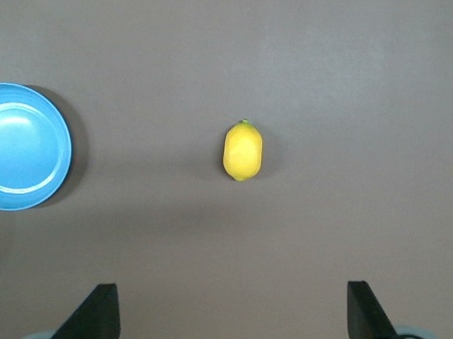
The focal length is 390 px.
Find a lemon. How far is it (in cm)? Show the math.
Position in the image: (242, 146)
Endpoints: (242, 120), (242, 180)
Apparent size = 180 - 120 = 60 px
Physical size: about 9.0 cm
Distance = focal length * physical size / apparent size = 390 * 9.0 / 60 = 58.5 cm
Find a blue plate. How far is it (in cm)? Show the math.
Position in the image: (6, 143)
Endpoints: (6, 83), (6, 210)
Apparent size = 210 - 83 = 127 px
Physical size: about 19.7 cm
Distance = focal length * physical size / apparent size = 390 * 19.7 / 127 = 60.5 cm
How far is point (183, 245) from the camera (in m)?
0.639
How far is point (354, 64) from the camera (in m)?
0.616
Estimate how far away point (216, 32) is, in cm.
60.7
